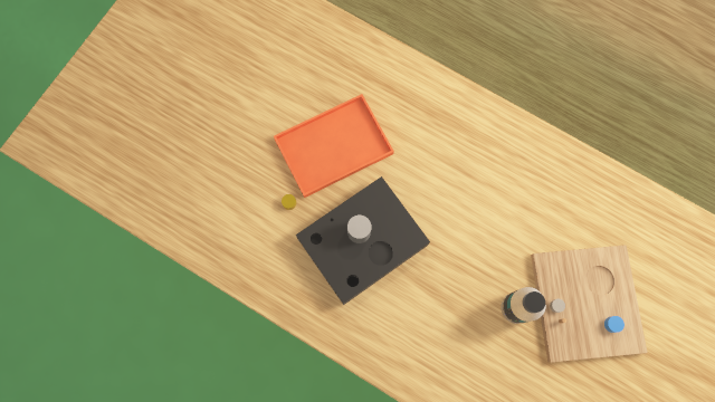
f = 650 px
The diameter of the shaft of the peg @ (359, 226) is 0.036 metres.
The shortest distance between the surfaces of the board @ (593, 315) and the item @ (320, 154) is 0.277 metres.
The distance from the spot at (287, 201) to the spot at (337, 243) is 0.112 metres.
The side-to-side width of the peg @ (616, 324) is 0.025 metres.
